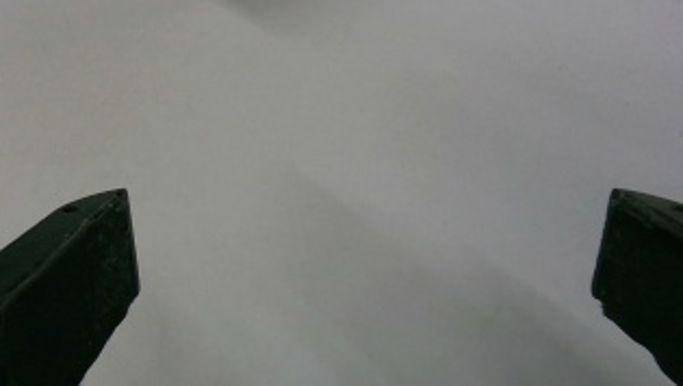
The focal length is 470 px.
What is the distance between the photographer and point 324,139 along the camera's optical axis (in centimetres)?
16.2

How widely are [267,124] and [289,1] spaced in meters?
0.067

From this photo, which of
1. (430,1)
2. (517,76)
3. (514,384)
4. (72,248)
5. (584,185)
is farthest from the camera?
(430,1)

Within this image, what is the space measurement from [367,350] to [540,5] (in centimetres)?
14.1

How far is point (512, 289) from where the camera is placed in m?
0.130

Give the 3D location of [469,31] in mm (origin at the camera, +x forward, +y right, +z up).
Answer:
(177, 48, 61)

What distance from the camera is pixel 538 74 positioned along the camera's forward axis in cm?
16.2

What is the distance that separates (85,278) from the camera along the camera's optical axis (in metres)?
0.073

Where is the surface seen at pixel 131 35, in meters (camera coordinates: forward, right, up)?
(0.206, -0.095, 0.071)

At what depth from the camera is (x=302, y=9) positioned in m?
0.196

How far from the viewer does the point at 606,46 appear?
164 millimetres

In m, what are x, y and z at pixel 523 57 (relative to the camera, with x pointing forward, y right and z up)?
(0.167, 0.064, 0.048)

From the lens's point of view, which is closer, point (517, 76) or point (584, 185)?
point (584, 185)

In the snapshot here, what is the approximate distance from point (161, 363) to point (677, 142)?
16.4 centimetres

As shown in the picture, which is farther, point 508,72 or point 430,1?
point 430,1

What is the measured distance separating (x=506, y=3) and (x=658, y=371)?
0.133 m

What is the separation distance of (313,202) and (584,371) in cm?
8.6

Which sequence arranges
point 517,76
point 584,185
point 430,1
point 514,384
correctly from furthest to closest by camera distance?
1. point 430,1
2. point 517,76
3. point 584,185
4. point 514,384

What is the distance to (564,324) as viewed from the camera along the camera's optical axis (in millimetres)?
124

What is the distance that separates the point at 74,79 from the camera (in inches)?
7.76

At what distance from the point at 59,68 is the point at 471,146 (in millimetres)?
180

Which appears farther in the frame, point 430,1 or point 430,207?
point 430,1

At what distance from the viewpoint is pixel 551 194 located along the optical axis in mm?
141
